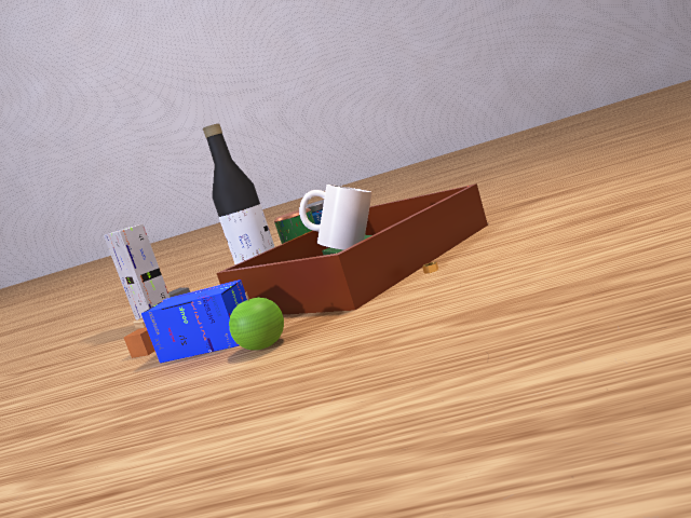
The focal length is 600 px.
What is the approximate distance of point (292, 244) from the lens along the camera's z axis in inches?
40.84

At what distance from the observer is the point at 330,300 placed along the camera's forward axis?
78.8 centimetres

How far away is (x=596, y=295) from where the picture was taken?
1.841ft

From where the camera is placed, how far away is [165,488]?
0.445 metres

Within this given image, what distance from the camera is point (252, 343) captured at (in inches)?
27.51

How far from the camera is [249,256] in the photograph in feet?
3.377

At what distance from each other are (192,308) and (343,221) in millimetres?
260

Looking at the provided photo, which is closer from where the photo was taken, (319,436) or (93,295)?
(319,436)

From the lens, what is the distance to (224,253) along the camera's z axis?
1.884 metres

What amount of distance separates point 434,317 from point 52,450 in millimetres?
411

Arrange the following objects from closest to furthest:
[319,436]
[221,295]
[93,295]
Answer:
[319,436] → [221,295] → [93,295]

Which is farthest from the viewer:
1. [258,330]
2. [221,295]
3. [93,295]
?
[93,295]

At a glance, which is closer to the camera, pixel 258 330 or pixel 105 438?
pixel 105 438

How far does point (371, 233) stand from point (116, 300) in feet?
2.507

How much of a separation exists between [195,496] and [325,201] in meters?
0.561

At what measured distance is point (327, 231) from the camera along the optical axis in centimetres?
90.6

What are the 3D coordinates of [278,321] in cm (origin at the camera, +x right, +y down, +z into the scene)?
(-7.9, 7.3, 70.7)

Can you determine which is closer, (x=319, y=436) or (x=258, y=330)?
(x=319, y=436)

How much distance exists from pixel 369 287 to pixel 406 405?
341 mm

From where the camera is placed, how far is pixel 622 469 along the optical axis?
0.310 metres

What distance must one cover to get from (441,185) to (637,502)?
1652 mm

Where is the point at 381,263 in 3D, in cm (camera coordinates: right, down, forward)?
(4.9, 0.7, 81.4)

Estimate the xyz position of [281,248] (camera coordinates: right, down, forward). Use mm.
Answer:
(-109, -17, 1018)
